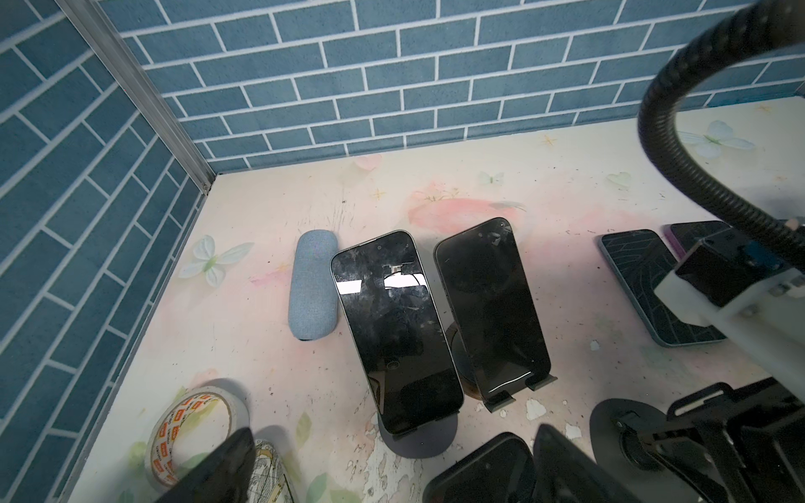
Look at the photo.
Input: If I tell you to grab whichever is farther right in the image, which do you take, the dark phone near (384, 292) or the tape roll?
Output: the dark phone
Input: Which would be the incorrect pick if the instruction was 'take the one on the right in this view', the dark phone or the tape roll?
Output: the tape roll
